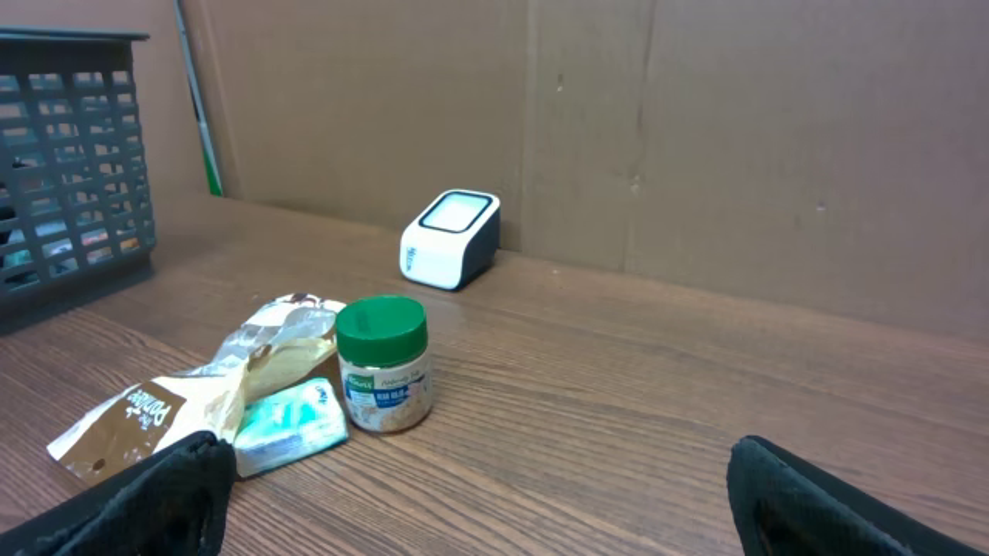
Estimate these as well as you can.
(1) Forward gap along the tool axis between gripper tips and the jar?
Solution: ~221 mm
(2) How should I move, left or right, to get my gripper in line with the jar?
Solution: Left
